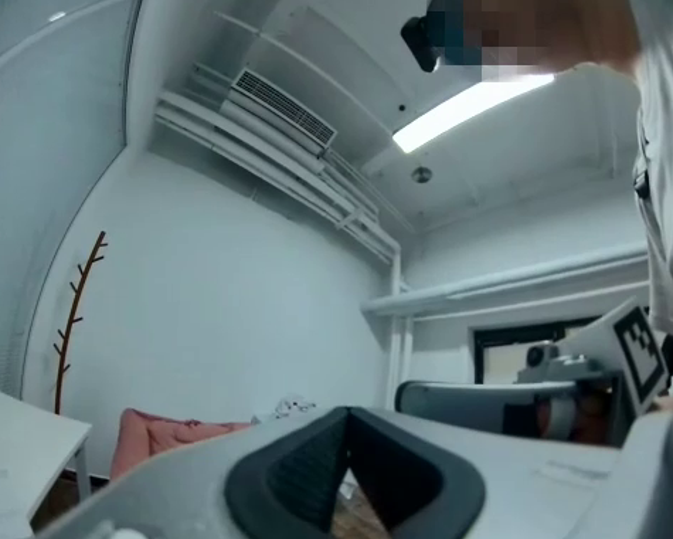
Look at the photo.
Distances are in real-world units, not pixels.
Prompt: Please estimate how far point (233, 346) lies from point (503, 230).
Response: Around 3.21 m

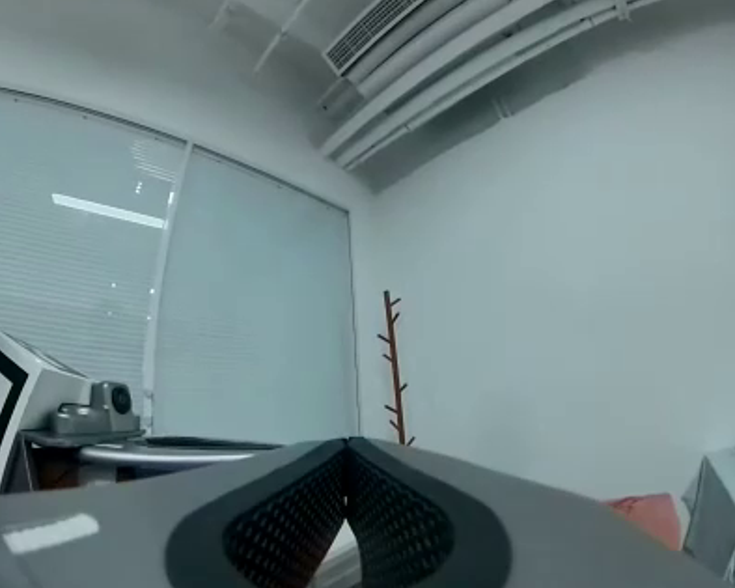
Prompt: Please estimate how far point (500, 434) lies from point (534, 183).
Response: Around 1.43 m

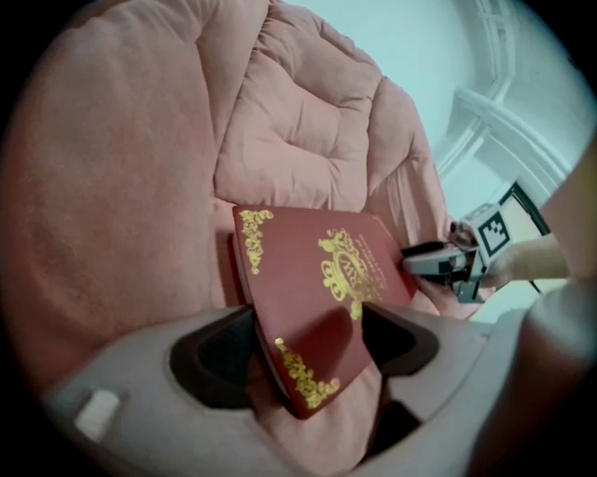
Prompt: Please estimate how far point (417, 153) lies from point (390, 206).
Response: Around 0.18 m

